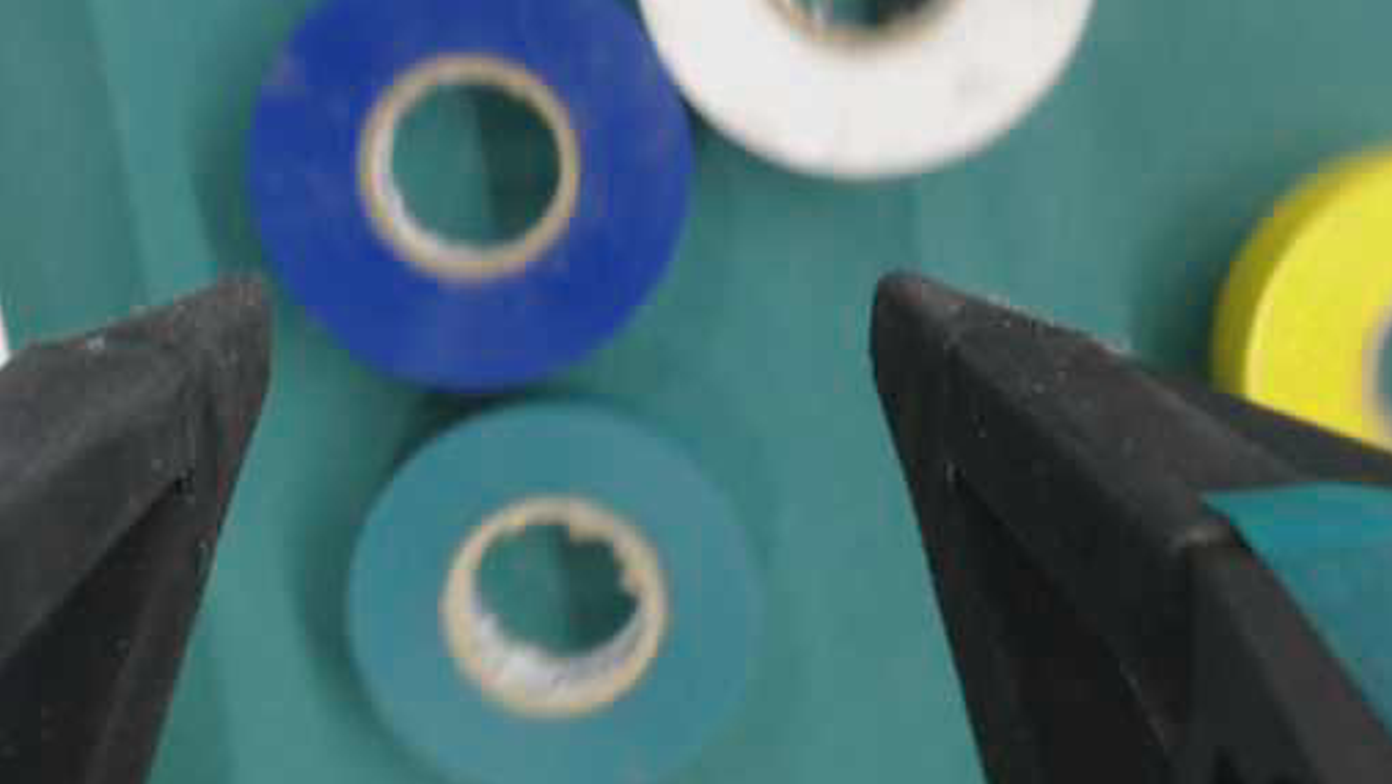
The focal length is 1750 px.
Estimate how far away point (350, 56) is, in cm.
29.3
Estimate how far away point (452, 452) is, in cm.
29.9
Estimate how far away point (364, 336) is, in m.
0.297
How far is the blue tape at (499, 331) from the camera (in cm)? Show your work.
True span ≈ 7.3 cm
Edges: (275, 268), (660, 67)
Span in the image = √((660 - 275)² + (268 - 67)²) = 434 px
Distance = focal length · true span / span in the image = 1750 · 7.3 / 434 = 29.4 cm
